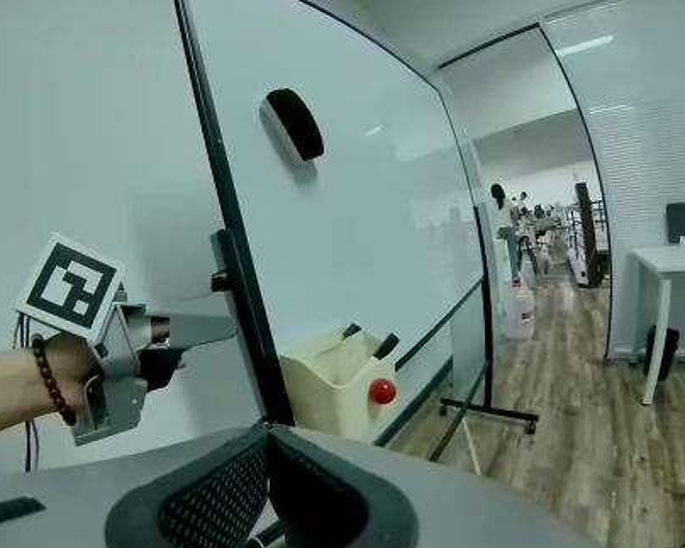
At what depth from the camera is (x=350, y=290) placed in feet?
1.433

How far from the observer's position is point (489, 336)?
51.86 inches

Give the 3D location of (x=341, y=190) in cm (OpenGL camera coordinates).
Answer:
(0.2, 14.5, -44.8)

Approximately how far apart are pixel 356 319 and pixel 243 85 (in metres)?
0.412

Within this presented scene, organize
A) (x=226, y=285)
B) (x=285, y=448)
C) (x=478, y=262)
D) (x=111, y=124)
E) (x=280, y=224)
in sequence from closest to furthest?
(x=285, y=448)
(x=226, y=285)
(x=280, y=224)
(x=111, y=124)
(x=478, y=262)

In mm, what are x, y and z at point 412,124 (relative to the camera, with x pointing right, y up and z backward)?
(233, 454, -762)

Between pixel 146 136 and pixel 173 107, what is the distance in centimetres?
15.0

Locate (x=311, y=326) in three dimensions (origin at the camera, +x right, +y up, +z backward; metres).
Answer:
(-0.043, -0.075, -0.362)

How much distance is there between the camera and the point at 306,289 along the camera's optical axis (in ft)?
1.188

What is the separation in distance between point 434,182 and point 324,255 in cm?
59.1

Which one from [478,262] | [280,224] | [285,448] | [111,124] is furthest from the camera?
[478,262]

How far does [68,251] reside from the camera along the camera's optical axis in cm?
11.1

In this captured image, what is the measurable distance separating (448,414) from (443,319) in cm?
117.5

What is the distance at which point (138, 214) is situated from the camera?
55.2cm

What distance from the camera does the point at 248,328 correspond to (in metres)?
0.282

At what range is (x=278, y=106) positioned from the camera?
1.071 feet

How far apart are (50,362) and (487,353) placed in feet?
5.350

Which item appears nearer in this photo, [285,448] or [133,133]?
[285,448]

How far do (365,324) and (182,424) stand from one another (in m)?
0.644

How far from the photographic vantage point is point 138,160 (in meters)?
0.554

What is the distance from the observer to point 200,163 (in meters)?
0.700

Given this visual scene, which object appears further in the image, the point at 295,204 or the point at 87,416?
the point at 295,204

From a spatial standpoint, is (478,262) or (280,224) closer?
(280,224)
